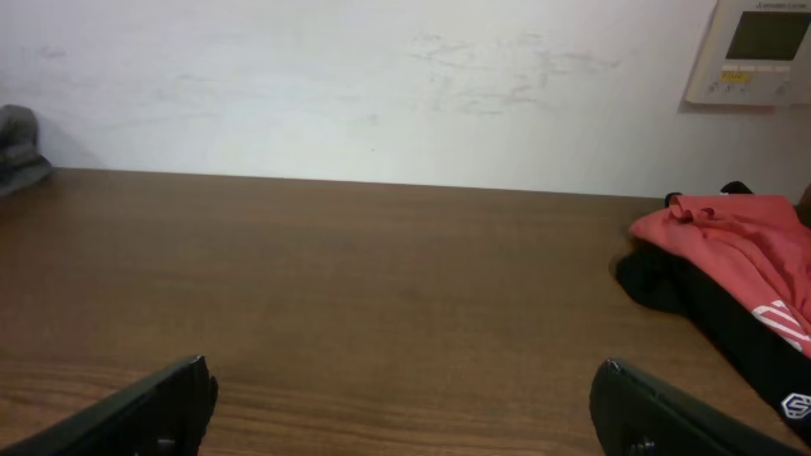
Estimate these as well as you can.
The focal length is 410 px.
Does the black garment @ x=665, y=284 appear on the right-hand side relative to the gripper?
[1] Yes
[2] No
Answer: 1
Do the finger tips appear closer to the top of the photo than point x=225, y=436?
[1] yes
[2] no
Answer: 1
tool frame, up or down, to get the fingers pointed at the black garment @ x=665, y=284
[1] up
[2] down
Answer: 2
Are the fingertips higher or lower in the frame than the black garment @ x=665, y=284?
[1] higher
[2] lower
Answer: 2
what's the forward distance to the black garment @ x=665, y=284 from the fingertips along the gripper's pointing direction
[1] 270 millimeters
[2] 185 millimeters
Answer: 1
